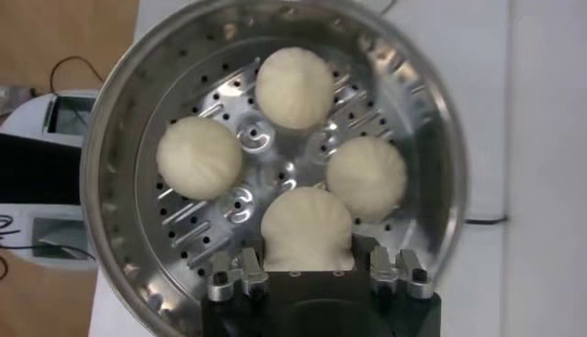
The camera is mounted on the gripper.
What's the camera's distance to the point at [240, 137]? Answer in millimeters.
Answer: roughly 300 mm
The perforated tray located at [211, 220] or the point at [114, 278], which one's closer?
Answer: the point at [114, 278]
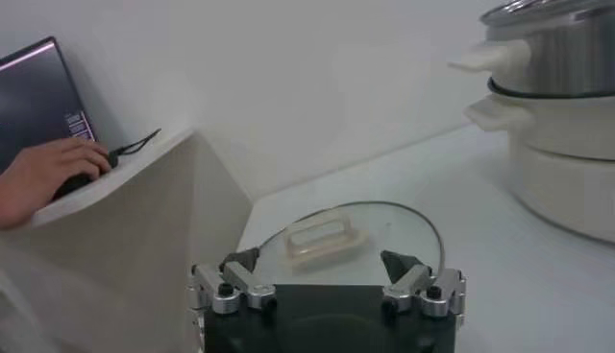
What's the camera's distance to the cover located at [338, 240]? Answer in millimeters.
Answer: roughly 395 mm
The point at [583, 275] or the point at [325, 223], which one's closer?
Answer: the point at [583, 275]
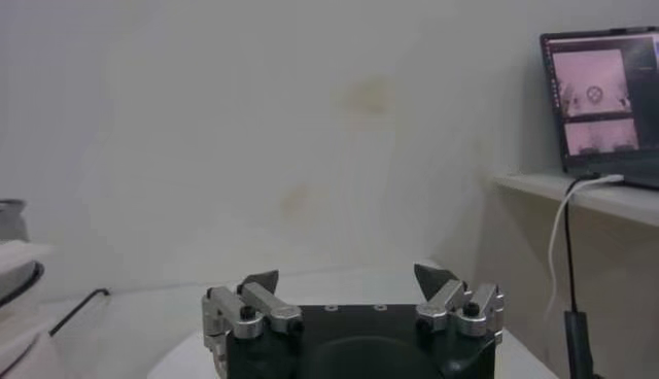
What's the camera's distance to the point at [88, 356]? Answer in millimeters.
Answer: roughly 447 mm
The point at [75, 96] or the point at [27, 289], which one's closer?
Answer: the point at [27, 289]
